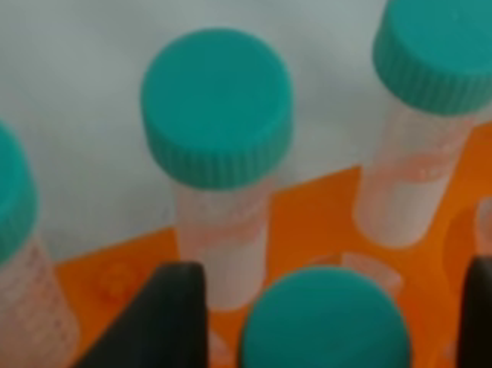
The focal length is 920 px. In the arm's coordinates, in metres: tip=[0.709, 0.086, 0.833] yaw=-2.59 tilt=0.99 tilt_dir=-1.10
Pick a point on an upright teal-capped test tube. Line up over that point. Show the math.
Upright teal-capped test tube: at (326, 356)
Going straight down, the gripper lands at: (336, 327)
Offset right in the image ≈ -0.004 m
Offset up in the image ≈ -0.010 m
Image right, in the arm's axes = (cos(yaw), sin(yaw)) = (cos(-2.59), sin(-2.59)) = (-0.852, -0.524)
Image up, in the arm's axes = (-sin(yaw), cos(yaw)) = (0.524, -0.852)
Move = offset right × image right + offset up × image up = -0.004 × (-0.852, -0.524) + (-0.010) × (0.524, -0.852) = (-0.002, 0.011) m
Goal = tip + move = (0.709, 0.086) + (-0.002, 0.011) = (0.707, 0.097) m
Distance to move = √((-0.002)² + 0.011²) = 0.011 m
Lined up already (within 0.02 m)? 0.011 < 0.02, so yes
